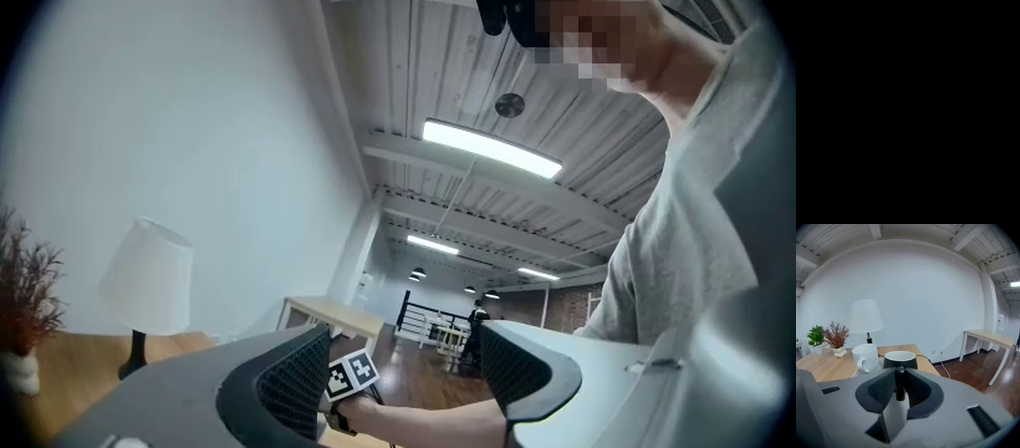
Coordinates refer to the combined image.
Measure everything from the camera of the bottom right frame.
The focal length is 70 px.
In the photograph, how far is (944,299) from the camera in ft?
3.340

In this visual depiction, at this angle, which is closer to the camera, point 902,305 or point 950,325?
point 902,305

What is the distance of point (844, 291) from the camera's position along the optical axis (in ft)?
2.337

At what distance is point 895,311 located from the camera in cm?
94.6

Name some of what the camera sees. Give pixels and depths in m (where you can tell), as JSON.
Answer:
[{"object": "white cup", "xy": [865, 357], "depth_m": 0.147}, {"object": "black cup", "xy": [900, 359]}]

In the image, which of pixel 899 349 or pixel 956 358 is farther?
pixel 956 358

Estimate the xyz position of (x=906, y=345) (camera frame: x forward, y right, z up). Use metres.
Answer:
(0.610, -0.009, -0.088)

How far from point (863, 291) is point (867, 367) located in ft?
3.851

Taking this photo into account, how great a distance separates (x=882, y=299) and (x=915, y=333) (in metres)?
0.744

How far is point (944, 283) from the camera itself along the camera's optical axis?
37.22 inches

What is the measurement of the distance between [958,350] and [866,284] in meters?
2.233

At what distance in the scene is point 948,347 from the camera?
1.254m

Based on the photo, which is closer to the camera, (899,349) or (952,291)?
(899,349)

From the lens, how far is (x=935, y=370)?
296 mm

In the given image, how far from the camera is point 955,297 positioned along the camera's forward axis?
103.6 cm

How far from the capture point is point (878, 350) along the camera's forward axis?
1.685ft

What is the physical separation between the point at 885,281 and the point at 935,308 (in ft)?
2.999

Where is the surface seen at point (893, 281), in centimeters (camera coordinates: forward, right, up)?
(82.7, -19.8, 84.3)
